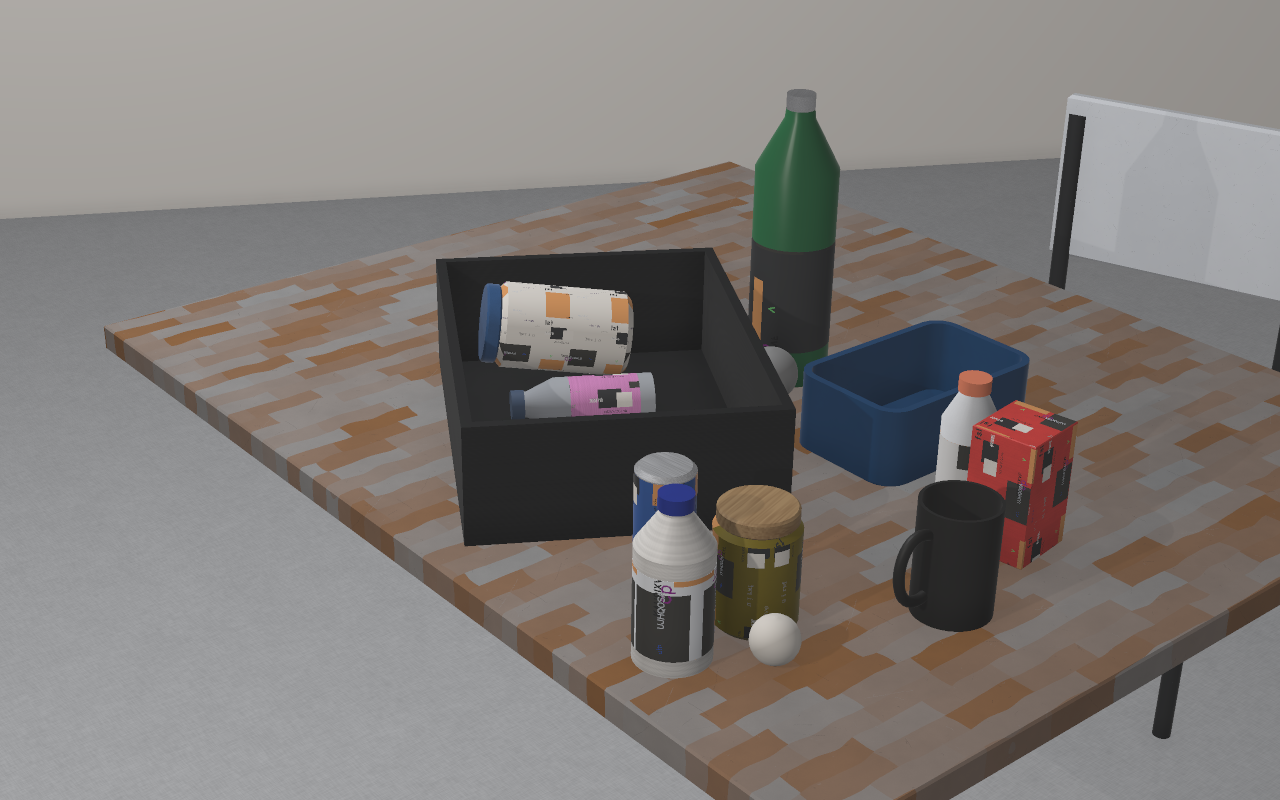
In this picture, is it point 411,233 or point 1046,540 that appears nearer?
point 1046,540

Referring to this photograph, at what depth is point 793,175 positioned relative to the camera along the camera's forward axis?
6.136 ft

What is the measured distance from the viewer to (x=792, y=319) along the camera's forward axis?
193.7 centimetres

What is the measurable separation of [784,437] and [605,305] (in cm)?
28.0

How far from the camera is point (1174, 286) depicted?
4468 millimetres

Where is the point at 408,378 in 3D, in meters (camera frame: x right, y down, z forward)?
(-0.248, -0.023, 1.977)

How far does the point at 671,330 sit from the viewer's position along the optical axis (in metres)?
2.03

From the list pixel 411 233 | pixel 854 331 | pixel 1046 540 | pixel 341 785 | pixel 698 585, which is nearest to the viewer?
pixel 698 585

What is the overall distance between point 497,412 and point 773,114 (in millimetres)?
3325

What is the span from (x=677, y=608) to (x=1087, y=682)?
0.34 m

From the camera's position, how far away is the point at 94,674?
293.4 cm

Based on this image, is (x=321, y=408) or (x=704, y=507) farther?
(x=321, y=408)

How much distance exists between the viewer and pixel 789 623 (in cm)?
148.4

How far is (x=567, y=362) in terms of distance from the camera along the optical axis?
72.90 inches

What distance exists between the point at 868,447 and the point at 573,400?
0.30 meters

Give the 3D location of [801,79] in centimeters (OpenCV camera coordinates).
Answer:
(44.3, -87.9, 505.9)

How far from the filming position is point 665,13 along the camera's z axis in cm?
489.5
